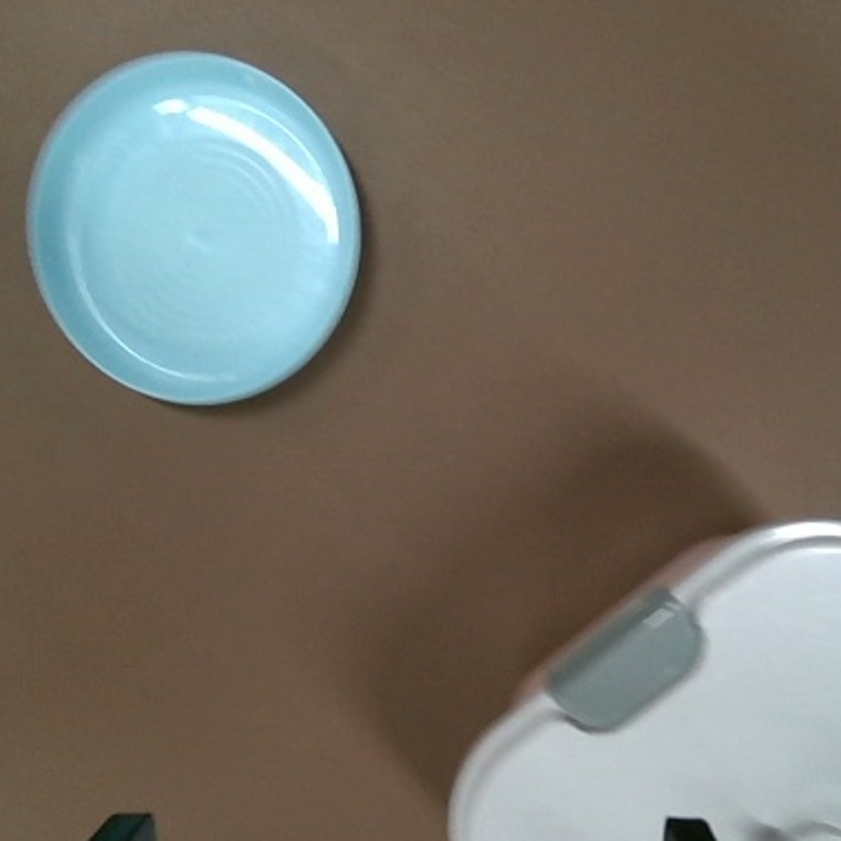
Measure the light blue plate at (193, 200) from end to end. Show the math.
Physical span ~ 18.6 cm
Edge pixels: (194, 54), (194, 403)
Span in pixels = 403 - 54 = 349 px
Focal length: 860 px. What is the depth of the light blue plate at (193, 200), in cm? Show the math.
Distance from the camera = focal length * physical span / span in pixels = 860 * 18.6 / 349 = 45.8 cm
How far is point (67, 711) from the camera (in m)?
0.54
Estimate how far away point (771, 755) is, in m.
0.35
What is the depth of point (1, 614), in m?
0.53
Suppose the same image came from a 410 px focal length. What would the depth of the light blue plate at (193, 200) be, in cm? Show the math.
Distance from the camera = focal length * physical span / span in pixels = 410 * 18.6 / 349 = 21.9 cm
